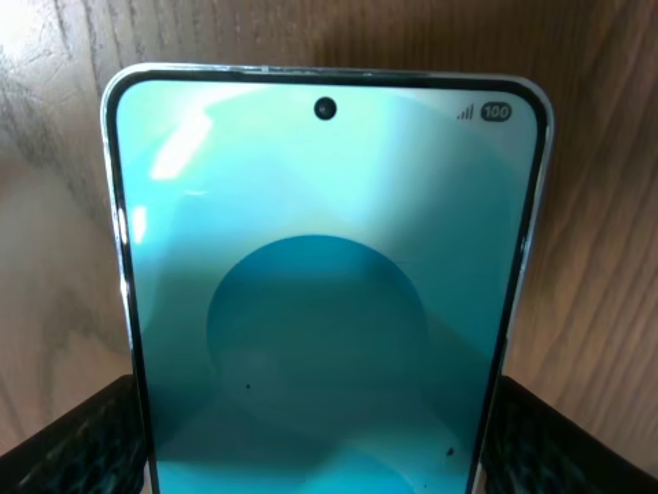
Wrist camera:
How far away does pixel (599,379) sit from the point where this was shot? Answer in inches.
about 10.1 in
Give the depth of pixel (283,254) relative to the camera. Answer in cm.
about 7.8 cm
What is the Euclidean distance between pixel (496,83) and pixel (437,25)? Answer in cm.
about 9.9 cm
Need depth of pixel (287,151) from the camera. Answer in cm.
about 7.2 cm
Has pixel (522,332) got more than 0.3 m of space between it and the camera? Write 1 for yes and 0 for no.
0
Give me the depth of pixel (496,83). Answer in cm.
about 7.1 cm
